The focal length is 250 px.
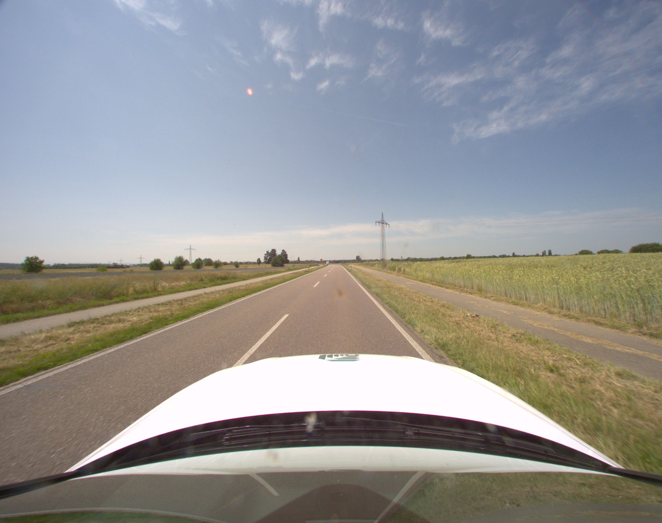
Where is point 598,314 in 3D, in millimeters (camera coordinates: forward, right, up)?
(7787, 8269, -1697)

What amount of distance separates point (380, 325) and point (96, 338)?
6388 millimetres

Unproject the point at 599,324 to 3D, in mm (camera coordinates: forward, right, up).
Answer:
(6698, 7135, -1722)

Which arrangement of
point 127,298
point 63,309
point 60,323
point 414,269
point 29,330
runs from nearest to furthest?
point 29,330
point 60,323
point 63,309
point 127,298
point 414,269

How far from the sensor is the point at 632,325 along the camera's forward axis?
6.10 m

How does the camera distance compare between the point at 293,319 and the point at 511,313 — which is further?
the point at 511,313

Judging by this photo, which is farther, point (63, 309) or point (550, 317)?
point (63, 309)

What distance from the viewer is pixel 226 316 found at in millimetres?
7389

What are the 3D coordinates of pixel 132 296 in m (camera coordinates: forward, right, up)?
(13.47, -11.02, -1.97)

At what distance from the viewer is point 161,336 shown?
18.0 ft

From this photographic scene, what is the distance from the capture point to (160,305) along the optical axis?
427 inches

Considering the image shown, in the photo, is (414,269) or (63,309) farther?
(414,269)

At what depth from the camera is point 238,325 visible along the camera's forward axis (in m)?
6.05

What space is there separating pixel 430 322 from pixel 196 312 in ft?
23.7

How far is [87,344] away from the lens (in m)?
4.98

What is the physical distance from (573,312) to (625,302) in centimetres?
119

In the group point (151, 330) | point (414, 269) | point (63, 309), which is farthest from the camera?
point (414, 269)

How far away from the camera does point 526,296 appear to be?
11054 millimetres

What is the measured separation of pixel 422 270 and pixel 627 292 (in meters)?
17.1

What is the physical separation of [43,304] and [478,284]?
20.6 m

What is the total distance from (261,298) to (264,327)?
216 inches

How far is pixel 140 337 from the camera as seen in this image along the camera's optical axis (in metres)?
5.53

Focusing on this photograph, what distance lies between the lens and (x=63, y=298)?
443 inches
